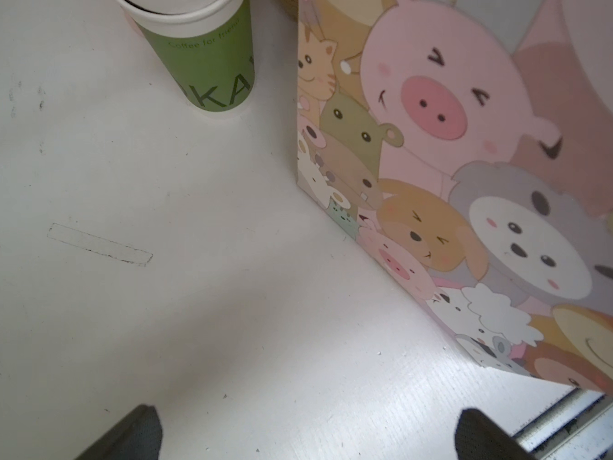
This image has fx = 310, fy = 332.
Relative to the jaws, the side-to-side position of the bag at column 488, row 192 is 67 mm to the right.
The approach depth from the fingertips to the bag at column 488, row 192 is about 48 mm.
